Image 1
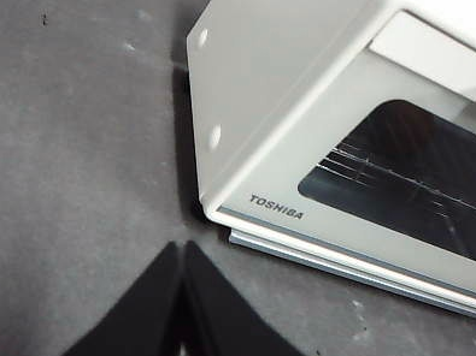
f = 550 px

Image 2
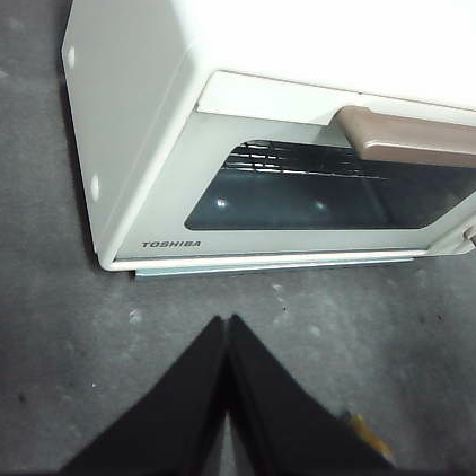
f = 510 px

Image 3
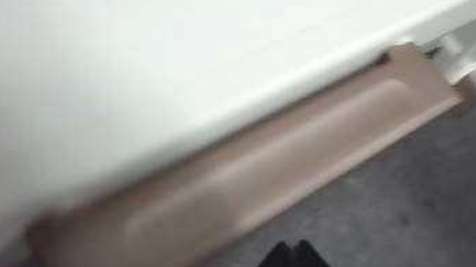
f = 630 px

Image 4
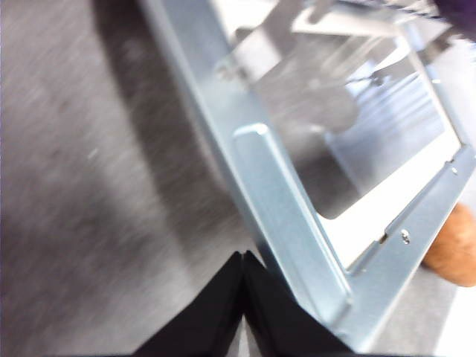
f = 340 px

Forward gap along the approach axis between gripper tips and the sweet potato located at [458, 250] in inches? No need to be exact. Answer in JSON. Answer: {"estimate_in": 6}
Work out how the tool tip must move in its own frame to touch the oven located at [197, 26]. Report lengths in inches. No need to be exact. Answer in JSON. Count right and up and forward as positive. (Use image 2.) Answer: {"right_in": -1, "up_in": 3, "forward_in": 5}
